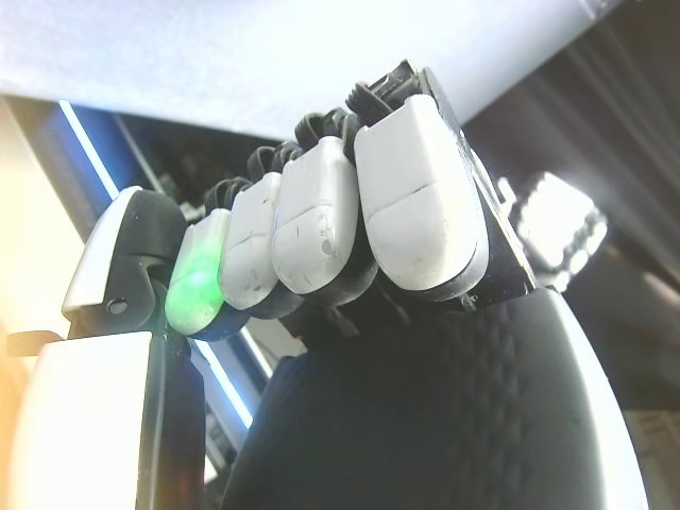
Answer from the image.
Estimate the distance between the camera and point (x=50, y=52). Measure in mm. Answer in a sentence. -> Judging by eye, point (x=50, y=52) is 207 mm from the camera.
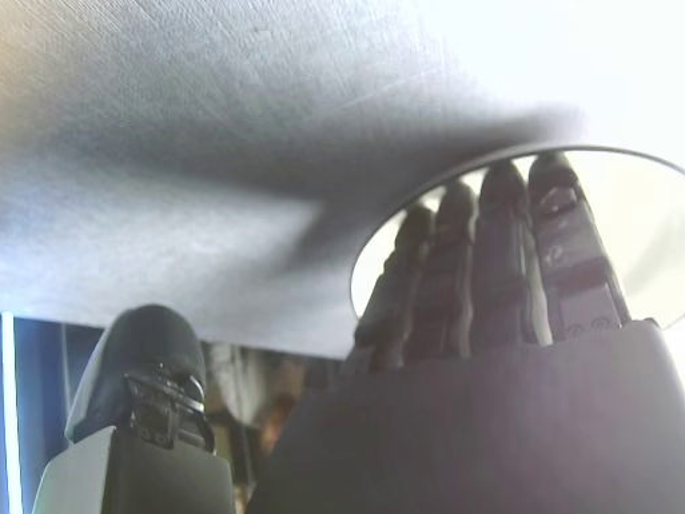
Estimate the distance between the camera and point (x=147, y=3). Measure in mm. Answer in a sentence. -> Judging by eye, point (x=147, y=3) is 110 mm from the camera.
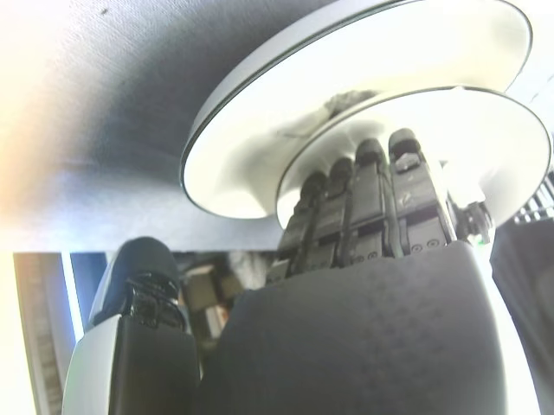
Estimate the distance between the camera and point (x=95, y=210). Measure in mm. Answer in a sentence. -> Judging by eye, point (x=95, y=210) is 194 mm from the camera.
